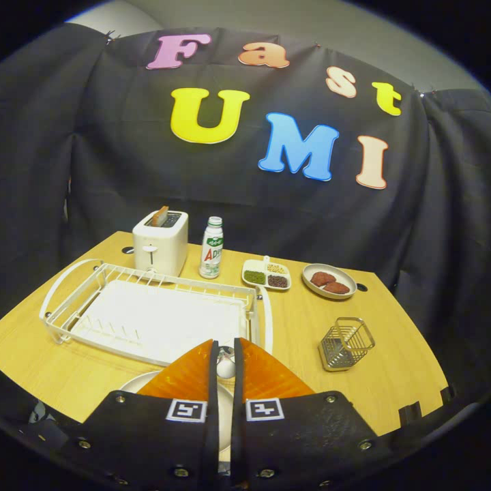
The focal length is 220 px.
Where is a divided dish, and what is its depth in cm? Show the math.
Pixel: (266, 274)
Edges: (243, 266), (290, 278)
Apparent size = √((290 − 243)² + (278 − 266)²) = 49 px
Physical size ≈ 16.2 cm
Depth = focal length × physical size ÷ apparent size = 220 × 16.2 ÷ 49 = 72.7 cm
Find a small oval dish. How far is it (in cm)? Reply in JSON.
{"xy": [329, 281], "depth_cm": 69.8}
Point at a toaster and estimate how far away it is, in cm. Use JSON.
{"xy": [159, 242], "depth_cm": 51.7}
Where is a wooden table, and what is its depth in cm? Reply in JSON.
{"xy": [61, 372], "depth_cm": 25.9}
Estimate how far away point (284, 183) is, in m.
0.877
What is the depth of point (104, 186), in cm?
84.6
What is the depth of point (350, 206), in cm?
91.0
